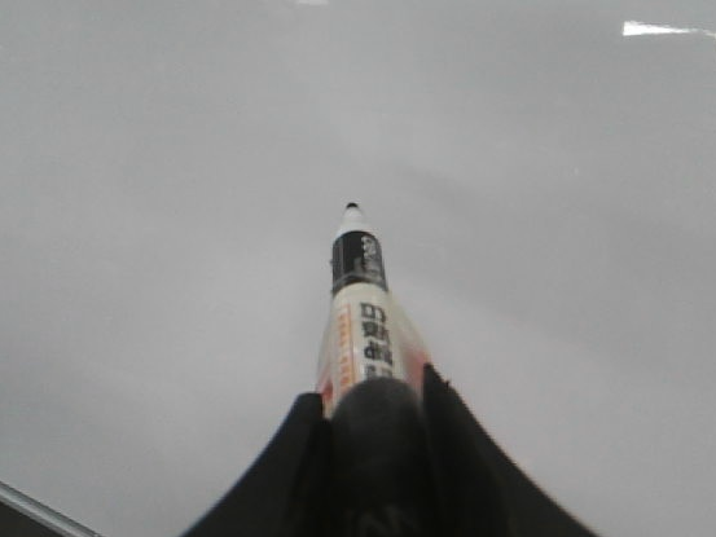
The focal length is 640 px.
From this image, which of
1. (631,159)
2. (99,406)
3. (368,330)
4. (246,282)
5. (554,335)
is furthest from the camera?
(99,406)

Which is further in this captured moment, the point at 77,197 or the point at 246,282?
the point at 77,197

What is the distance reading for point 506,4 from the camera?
0.822 ft

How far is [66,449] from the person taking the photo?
0.446m

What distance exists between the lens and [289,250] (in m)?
0.330

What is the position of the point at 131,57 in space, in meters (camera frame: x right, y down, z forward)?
(-0.119, -0.111, 0.339)

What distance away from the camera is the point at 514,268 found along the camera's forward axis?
28.0cm

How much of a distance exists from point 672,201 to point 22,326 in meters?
0.400

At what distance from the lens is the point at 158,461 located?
41.2cm

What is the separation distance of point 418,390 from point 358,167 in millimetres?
194

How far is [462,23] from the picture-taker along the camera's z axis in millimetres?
260

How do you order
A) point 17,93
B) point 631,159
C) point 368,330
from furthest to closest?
point 17,93
point 631,159
point 368,330

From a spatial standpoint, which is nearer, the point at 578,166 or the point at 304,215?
the point at 578,166

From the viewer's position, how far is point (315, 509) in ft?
0.261

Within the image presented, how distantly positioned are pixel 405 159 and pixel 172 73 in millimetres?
135

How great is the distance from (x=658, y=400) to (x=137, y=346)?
0.948 ft

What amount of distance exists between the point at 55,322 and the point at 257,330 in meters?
0.157

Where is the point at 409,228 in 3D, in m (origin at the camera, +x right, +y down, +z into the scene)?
(0.024, -0.019, 0.296)

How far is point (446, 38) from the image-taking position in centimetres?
26.4

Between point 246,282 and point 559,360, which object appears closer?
point 559,360

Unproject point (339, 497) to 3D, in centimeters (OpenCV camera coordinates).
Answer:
(-0.2, 2.9, 8.1)

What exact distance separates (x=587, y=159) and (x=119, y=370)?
11.98 inches

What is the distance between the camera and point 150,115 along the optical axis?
34.5 cm
